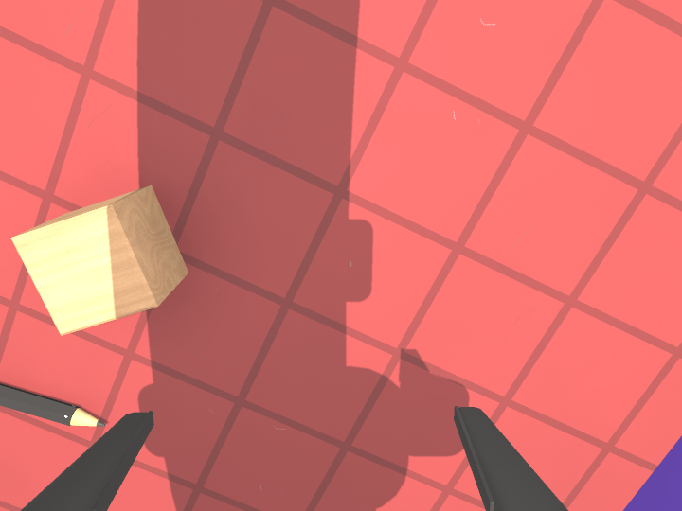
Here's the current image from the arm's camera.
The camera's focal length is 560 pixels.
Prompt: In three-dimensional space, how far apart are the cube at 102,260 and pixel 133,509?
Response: 0.153 m.

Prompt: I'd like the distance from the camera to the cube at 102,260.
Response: 0.200 m.

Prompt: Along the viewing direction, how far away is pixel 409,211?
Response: 0.232 m.

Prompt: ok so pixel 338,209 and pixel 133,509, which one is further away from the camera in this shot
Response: Pixel 133,509.

